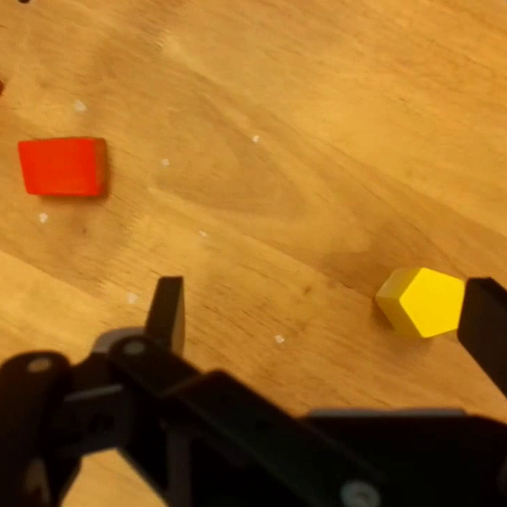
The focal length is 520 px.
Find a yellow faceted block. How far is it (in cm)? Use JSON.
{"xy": [419, 298], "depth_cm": 29.3}
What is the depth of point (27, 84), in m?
0.33
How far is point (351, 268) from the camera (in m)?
0.34
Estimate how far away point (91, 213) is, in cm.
33.0
